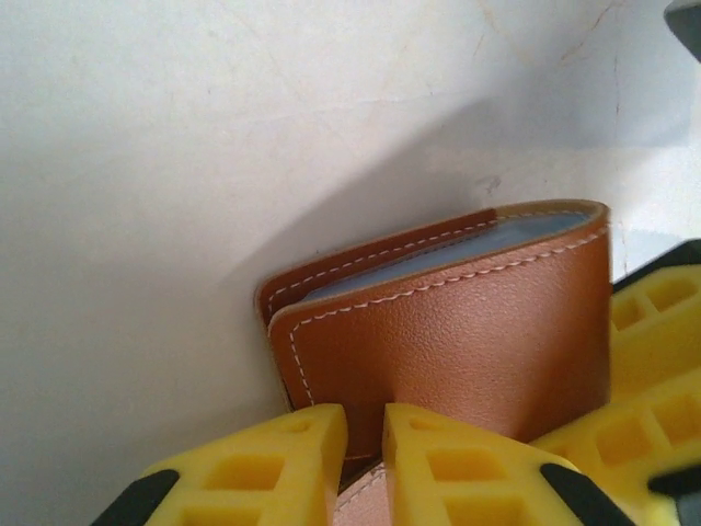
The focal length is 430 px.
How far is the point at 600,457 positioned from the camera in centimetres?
9.0

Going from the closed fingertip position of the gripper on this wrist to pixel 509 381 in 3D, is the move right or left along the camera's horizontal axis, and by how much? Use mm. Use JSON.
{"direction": "right", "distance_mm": 34}

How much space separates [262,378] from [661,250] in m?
0.21

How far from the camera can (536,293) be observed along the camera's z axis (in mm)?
91

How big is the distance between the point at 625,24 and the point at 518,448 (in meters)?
0.15

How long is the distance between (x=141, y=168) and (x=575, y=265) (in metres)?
0.09

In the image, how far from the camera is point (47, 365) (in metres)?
0.07

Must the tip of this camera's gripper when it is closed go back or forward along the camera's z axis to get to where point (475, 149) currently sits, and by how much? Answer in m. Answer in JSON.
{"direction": "forward", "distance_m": 0.020}

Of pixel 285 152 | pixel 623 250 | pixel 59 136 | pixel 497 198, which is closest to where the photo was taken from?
pixel 59 136

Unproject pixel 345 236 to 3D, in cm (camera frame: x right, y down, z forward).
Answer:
(-0.1, -0.6, 9.4)

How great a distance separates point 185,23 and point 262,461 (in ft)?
0.23

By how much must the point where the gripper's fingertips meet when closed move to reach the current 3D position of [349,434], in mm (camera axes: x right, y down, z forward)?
(-2, 1, -3)

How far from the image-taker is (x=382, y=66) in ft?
0.30

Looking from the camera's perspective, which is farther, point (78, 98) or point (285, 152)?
point (285, 152)

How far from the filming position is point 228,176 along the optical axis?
0.08m

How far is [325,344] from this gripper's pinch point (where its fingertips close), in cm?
2.3

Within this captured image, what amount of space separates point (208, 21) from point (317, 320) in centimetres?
5.4

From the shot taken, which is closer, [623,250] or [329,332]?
[329,332]

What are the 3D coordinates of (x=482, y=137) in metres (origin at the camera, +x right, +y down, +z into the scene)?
(0.035, -0.033, 0.115)

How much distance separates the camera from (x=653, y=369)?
110 millimetres

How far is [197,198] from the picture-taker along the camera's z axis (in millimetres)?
74

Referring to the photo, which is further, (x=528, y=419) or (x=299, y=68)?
(x=528, y=419)

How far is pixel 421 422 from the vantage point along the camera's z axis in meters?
0.08

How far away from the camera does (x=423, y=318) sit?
0.09 metres

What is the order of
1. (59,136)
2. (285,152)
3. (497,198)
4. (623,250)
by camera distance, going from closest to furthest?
1. (59,136)
2. (285,152)
3. (497,198)
4. (623,250)

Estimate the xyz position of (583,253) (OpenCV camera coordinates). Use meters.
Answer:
(0.050, -0.002, 0.091)

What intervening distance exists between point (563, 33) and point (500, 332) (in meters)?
0.10
